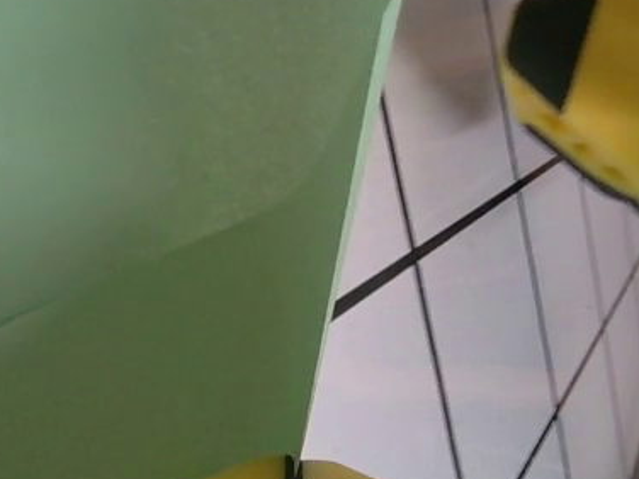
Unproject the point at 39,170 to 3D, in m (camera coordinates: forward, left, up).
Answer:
(0.094, 0.040, 0.010)

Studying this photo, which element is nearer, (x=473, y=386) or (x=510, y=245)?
(x=473, y=386)

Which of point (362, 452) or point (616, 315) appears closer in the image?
point (362, 452)

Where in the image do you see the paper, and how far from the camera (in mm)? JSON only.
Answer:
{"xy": [119, 128], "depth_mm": 106}

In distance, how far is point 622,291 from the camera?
16.69 inches

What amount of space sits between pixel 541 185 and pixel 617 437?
0.172 m

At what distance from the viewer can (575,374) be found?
12.76 inches

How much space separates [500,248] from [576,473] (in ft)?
0.426

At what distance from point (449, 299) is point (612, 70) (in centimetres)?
8.4

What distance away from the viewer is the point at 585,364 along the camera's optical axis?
340mm

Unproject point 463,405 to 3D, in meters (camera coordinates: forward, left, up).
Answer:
(0.216, -0.046, -0.053)

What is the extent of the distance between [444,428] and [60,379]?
0.450ft

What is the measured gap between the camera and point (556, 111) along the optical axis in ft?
0.530

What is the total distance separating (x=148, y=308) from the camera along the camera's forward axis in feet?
0.348

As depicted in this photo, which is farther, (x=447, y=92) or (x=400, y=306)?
(x=447, y=92)

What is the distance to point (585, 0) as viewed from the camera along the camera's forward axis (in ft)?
0.509

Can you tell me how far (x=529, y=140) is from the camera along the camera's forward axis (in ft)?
0.967

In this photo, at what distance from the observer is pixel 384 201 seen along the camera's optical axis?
0.186 m
